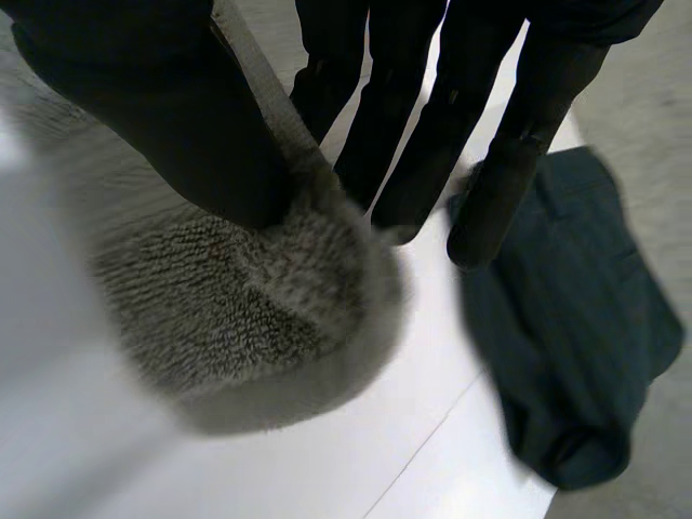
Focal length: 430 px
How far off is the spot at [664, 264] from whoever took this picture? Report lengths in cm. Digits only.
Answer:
59.6
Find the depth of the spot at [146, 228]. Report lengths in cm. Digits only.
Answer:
16.1
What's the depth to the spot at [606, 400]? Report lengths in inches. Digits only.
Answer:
10.2
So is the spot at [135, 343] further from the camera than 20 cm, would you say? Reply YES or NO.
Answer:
NO.
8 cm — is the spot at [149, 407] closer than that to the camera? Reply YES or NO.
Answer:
NO.
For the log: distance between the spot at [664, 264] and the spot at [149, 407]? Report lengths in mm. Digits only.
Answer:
686
